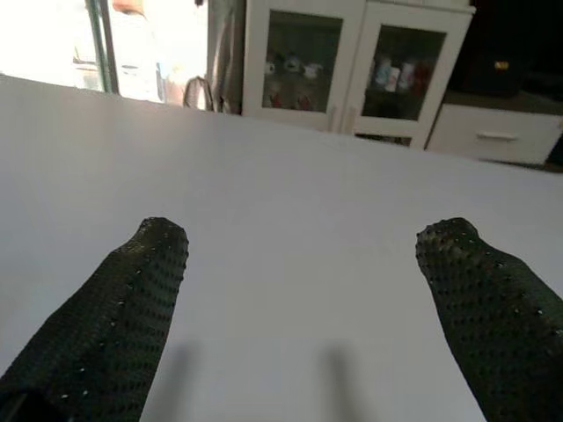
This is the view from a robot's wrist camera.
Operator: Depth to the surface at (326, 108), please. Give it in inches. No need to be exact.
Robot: 45in
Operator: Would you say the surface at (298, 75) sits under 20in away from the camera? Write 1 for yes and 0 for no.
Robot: 0
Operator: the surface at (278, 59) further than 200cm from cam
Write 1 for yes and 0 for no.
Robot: 0
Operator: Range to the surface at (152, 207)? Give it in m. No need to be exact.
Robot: 0.28m
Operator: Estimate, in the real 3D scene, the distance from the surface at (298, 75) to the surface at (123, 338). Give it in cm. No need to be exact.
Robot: 111cm
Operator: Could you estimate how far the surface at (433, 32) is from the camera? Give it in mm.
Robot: 1024mm
